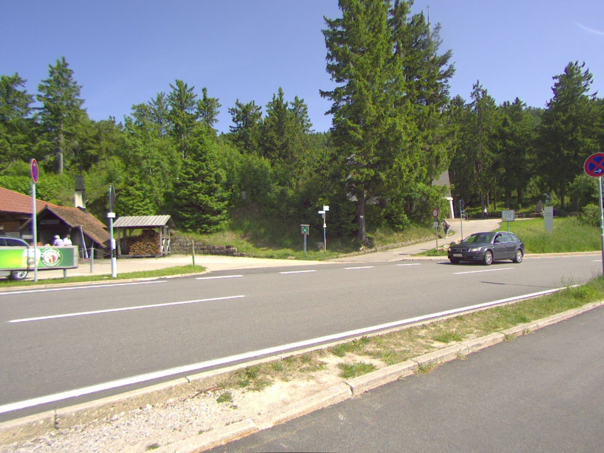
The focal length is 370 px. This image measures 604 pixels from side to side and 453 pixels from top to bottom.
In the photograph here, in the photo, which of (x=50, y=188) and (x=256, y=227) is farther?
(x=50, y=188)

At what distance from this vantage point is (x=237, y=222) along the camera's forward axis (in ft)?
97.2

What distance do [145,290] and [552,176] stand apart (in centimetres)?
6635

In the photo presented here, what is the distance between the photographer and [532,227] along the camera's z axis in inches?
1446

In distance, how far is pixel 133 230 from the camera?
94.6 ft

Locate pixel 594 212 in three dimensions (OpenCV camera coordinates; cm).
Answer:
(3082, -142, 3954)

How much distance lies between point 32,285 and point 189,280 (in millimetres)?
3636

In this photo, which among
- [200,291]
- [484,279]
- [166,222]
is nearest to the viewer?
[200,291]

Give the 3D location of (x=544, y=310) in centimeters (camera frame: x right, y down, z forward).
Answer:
(424, 140, 653)

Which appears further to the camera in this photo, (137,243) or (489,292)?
(137,243)

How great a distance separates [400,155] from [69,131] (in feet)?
175

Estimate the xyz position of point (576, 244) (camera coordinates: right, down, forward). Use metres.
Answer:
(24.04, 1.48, 32.91)

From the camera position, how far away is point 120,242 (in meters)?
26.3

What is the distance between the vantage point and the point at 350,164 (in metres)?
24.9

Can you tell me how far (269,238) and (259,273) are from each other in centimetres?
1658

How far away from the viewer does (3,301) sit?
6.91 m

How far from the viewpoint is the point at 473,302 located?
7241 mm

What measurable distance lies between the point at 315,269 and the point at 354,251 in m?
13.2

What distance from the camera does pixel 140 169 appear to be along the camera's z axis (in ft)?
99.2

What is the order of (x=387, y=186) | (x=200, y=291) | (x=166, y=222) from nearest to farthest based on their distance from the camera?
1. (x=200, y=291)
2. (x=387, y=186)
3. (x=166, y=222)

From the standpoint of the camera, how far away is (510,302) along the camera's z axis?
6997 mm

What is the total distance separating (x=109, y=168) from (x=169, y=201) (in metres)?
11.8

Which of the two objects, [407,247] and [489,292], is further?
[407,247]
